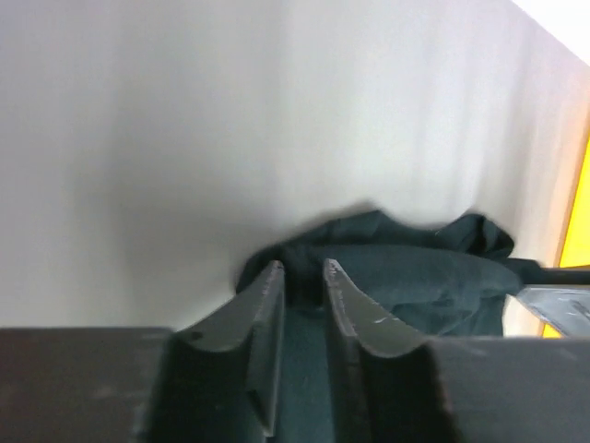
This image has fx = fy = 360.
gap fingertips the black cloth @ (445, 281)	10.4 centimeters
